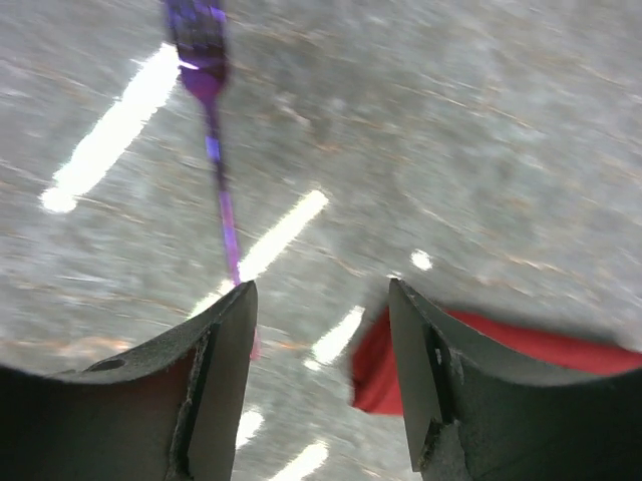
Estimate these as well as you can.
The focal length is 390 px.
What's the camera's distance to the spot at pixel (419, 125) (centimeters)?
21.1
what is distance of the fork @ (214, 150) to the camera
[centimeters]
19.2
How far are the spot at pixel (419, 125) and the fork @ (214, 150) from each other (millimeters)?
108
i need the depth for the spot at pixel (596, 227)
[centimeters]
27.3
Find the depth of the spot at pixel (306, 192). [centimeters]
21.3
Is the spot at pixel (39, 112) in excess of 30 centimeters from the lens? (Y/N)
N
